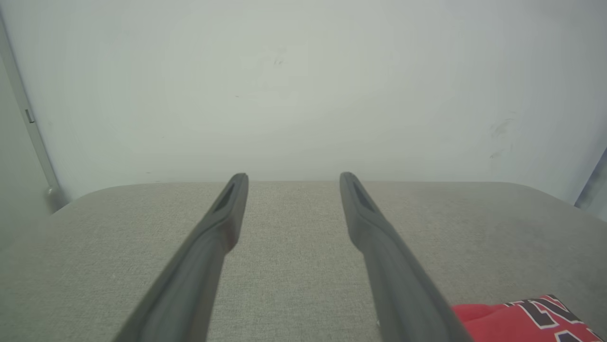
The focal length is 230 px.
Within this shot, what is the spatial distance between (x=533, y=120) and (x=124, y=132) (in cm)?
127.5

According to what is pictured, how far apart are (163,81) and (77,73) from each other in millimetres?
218

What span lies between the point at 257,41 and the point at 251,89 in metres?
0.117

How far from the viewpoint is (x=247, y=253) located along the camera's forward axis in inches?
11.94

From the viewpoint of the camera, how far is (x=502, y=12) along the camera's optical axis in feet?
2.011

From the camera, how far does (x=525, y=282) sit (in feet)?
0.926

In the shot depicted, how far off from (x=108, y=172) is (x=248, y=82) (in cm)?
50.1

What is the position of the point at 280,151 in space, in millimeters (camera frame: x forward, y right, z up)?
(691, -66, 33)

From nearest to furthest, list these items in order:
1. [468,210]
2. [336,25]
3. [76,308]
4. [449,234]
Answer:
[76,308] < [449,234] < [468,210] < [336,25]

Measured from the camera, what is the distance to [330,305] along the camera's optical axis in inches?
9.65

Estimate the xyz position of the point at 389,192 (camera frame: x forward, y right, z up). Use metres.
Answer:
(0.490, 0.181, -0.063)

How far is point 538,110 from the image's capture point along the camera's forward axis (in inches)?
28.85

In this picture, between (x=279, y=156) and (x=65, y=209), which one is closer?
(x=65, y=209)

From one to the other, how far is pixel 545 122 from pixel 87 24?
137.6 cm

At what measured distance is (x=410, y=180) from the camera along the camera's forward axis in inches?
30.59

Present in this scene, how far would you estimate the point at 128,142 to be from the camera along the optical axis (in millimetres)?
643

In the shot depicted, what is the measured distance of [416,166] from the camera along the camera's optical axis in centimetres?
76.1

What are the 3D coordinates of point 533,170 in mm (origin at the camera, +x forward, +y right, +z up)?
(821, 850, -28)

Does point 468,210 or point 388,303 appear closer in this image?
point 388,303

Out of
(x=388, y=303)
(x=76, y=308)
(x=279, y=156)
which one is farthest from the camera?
(x=279, y=156)

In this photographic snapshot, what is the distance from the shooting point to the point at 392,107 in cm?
67.7

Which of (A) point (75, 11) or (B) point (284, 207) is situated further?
(A) point (75, 11)

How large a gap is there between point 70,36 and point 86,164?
344 millimetres
